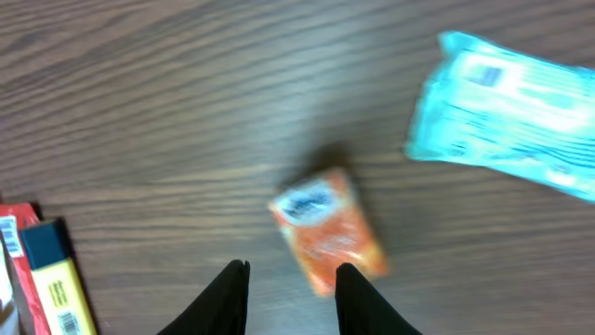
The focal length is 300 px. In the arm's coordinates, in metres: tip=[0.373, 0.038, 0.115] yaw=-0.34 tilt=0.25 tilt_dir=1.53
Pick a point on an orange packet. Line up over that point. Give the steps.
Orange packet: at (327, 234)
Spot straight below the gripper: (307, 193)
Error right in the picture ≈ 0.013 m
Error up in the picture ≈ -0.026 m
Picture right, in the arm's axes = (cos(yaw), sin(yaw)) = (cos(-0.34), sin(-0.34)) = (0.943, -0.333)
Picture up, in the arm's axes = (-sin(yaw), cos(yaw)) = (0.333, 0.943)
Move = error right · picture right + error up · picture up = 0.013 · (0.943, -0.333) + (-0.026) · (0.333, 0.943) = (0.004, -0.029) m
New position = tip + move = (0.373, 0.038) + (0.004, -0.029) = (0.377, 0.009) m
Length of the move = √(0.004² + (-0.029)²) = 0.029 m
Lined up to begin with (within 0.02 m)? 0.029 ≥ 0.02, so no
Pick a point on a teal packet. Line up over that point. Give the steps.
Teal packet: at (505, 117)
Spot straight below the gripper: (307, 193)
Error right in the picture ≈ 0.114 m
Error up in the picture ≈ 0.048 m
Picture right, in the arm's axes = (cos(yaw), sin(yaw)) = (cos(-0.34), sin(-0.34)) = (0.943, -0.333)
Picture up, in the arm's axes = (-sin(yaw), cos(yaw)) = (0.333, 0.943)
Move = error right · picture right + error up · picture up = 0.114 · (0.943, -0.333) + 0.048 · (0.333, 0.943) = (0.123, 0.007) m
New position = tip + move = (0.373, 0.038) + (0.123, 0.007) = (0.496, 0.045) m
Length of the move = √(0.123² + 0.007²) = 0.123 m
Lined up to begin with (within 0.02 m)? 0.123 ≥ 0.02, so no
